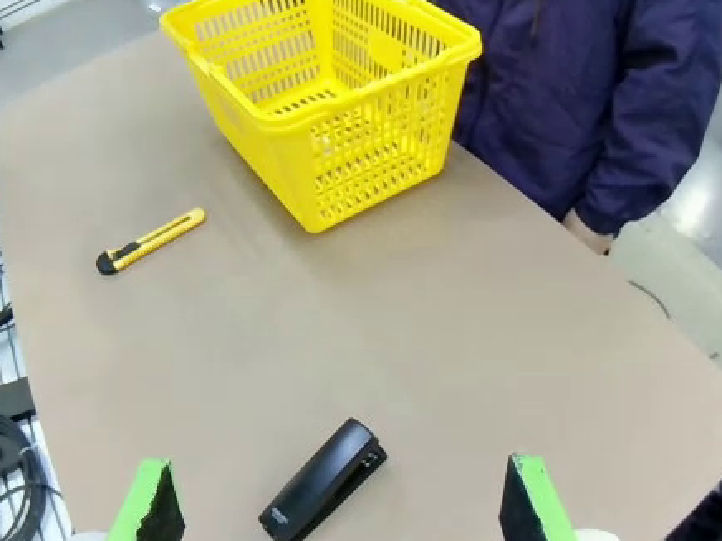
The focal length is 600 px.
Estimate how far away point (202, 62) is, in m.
0.606
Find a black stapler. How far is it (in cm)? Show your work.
Position in the image: (325, 483)
Edge pixels: (270, 536), (373, 433)
Span in pixels = √((373 - 270)² + (536 - 433)²) = 146 px
Real span ≈ 11.5 cm
Distance = focal length · real span / span in pixels = 600 · 11.5 / 146 = 47.3 cm
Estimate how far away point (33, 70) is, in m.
3.000
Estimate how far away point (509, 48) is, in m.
0.726
